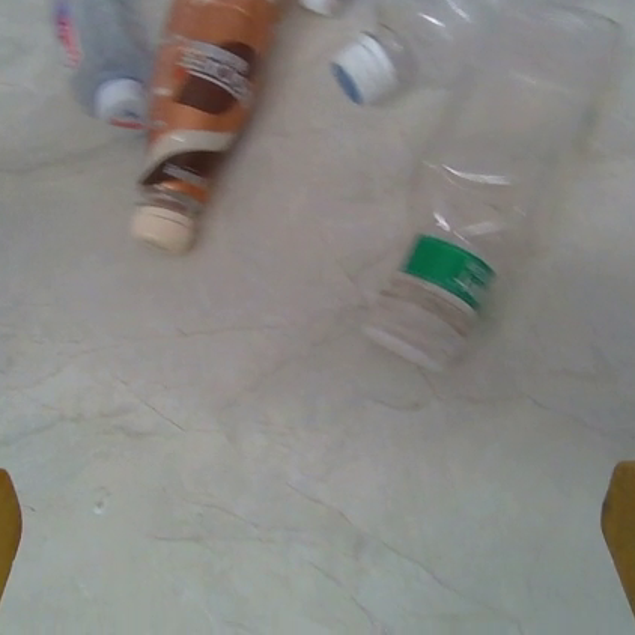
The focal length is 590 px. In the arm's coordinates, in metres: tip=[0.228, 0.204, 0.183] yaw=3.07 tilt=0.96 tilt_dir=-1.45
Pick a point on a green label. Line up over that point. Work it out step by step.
Green label: pixel (435, 262)
Where the gripper would land: (421, 548)
Offset right in the picture ~ 0.021 m
Offset up in the picture ~ 0.105 m
Picture right, in the arm's axes = (cos(yaw), sin(yaw)) = (cos(3.07), sin(3.07)) = (-0.997, 0.072)
Picture up, in the arm's axes = (-sin(yaw), cos(yaw)) = (-0.072, -0.997)
Move = offset right * picture right + offset up * picture up = 0.021 * (-0.997, 0.072) + 0.105 * (-0.072, -0.997) = (-0.028, -0.103) m
Goal = tip + move = (0.228, 0.204) + (-0.028, -0.103) = (0.200, 0.101) m
Distance to move = sqrt((-0.028)**2 + (-0.103)**2) = 0.107 m
Lined up before the move (within 0.02 m)? 0.107 >= 0.02, so no
